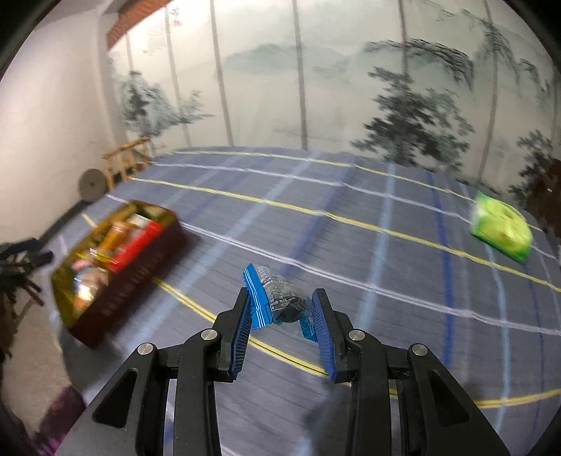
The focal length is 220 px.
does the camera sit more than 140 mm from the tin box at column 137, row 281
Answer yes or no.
Yes
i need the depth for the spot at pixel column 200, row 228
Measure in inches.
13.1 in
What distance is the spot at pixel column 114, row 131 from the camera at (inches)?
83.7 in
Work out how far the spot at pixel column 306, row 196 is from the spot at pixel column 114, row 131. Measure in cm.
334.1 cm
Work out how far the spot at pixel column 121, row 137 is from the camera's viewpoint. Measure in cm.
226.6 cm
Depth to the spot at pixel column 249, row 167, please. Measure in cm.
50.3 cm
